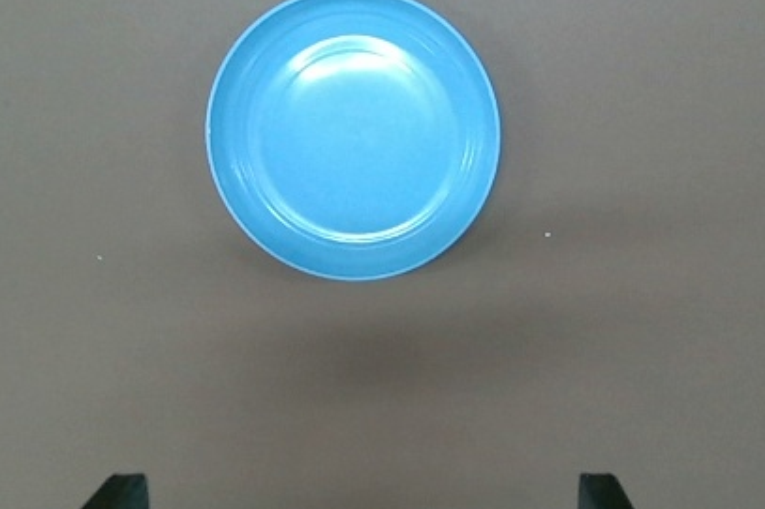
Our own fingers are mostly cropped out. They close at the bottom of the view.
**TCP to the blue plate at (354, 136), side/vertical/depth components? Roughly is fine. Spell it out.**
three centimetres to the left / nine centimetres up / thirty-five centimetres forward

